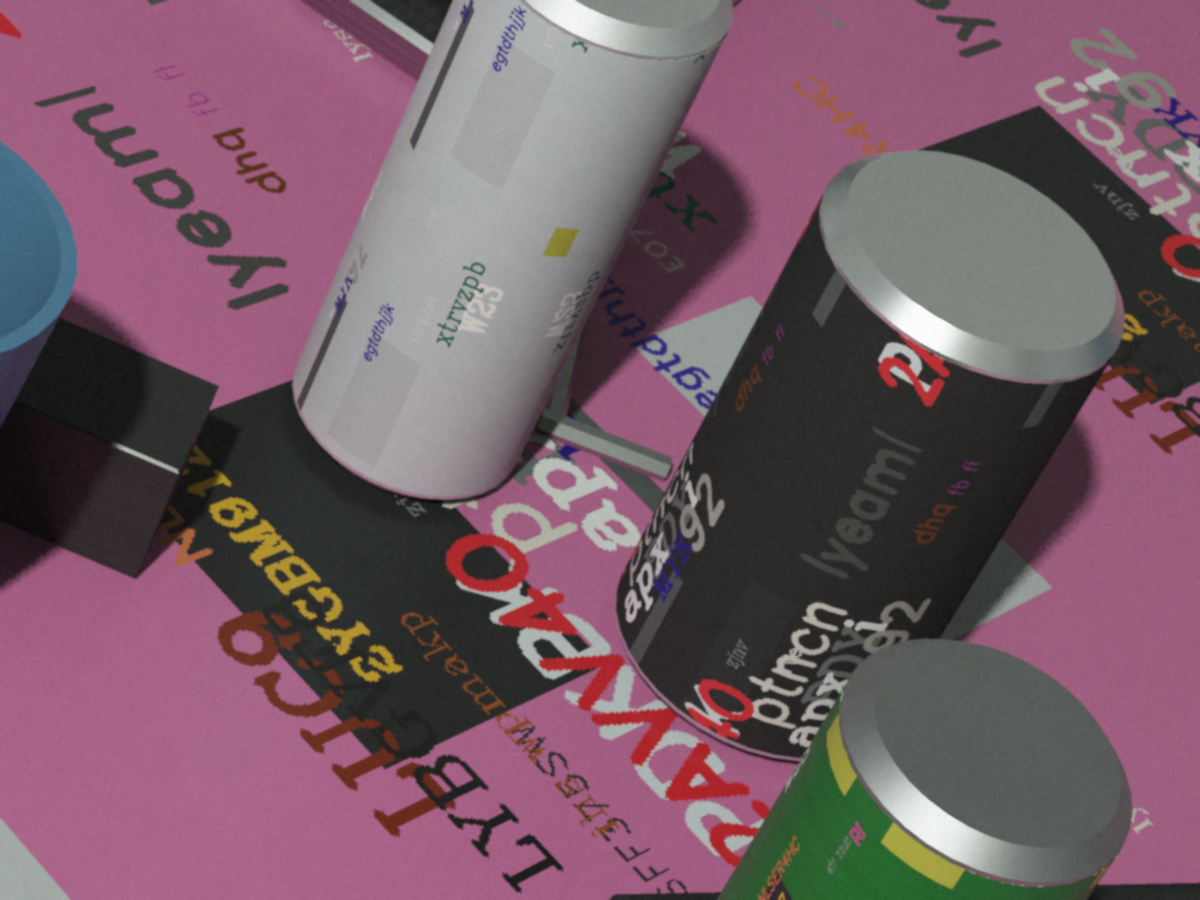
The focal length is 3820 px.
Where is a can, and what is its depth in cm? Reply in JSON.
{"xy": [866, 442], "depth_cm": 75.0}
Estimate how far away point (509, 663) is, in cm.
80.4
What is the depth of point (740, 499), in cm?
77.5
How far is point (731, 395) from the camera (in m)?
0.779
